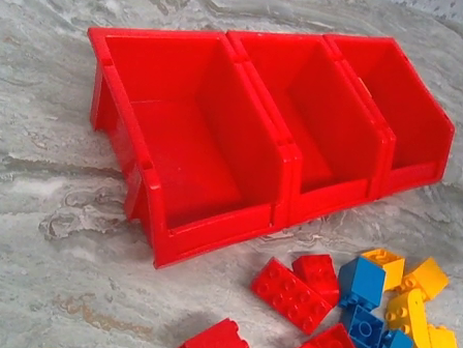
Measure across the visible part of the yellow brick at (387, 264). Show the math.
Physical size ≈ 4.1 cm
Edges: (378, 249), (399, 283)
Size in pixels = √((399 - 378)² + (283 - 249)²) = 40 px
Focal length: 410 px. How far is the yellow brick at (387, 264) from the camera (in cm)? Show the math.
Distance from the camera = focal length · physical size / size in pixels = 410 · 4.1 / 40 = 42.0 cm
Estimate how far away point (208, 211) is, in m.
0.361
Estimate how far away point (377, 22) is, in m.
0.668
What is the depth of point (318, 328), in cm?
35.9
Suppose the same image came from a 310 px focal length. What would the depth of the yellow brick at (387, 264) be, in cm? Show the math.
Distance from the camera = focal length · physical size / size in pixels = 310 · 4.1 / 40 = 31.8 cm
